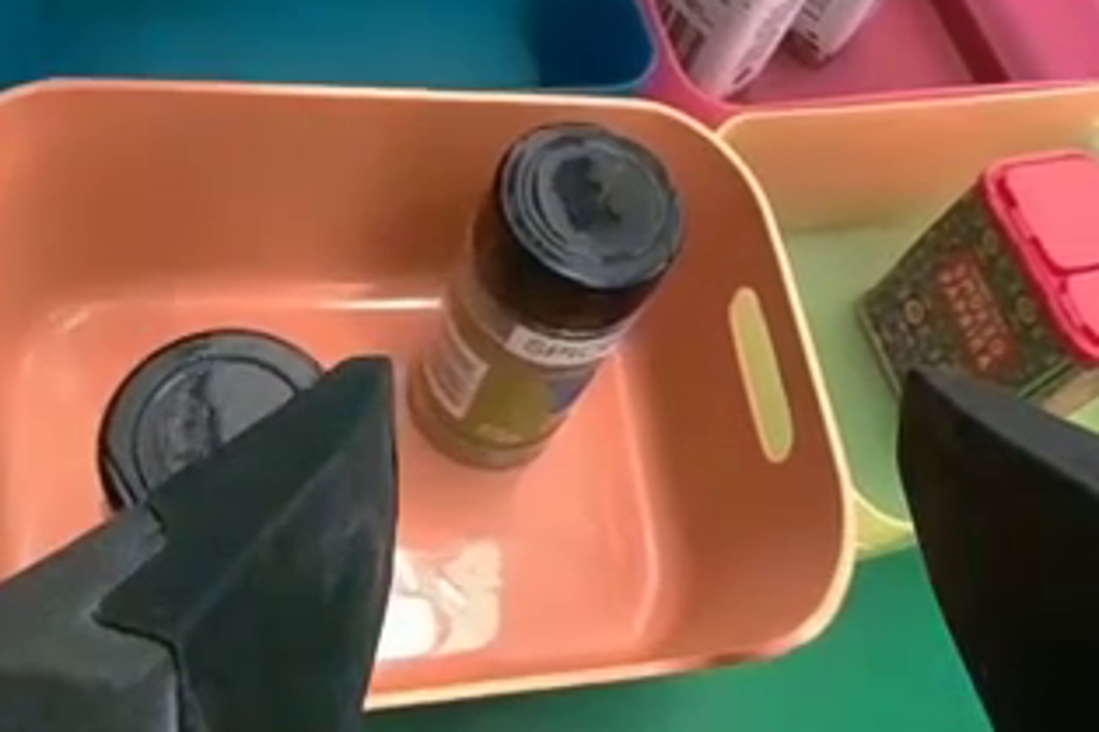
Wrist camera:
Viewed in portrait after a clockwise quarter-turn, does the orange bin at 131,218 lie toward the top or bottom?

Top.

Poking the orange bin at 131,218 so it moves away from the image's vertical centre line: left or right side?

Right.

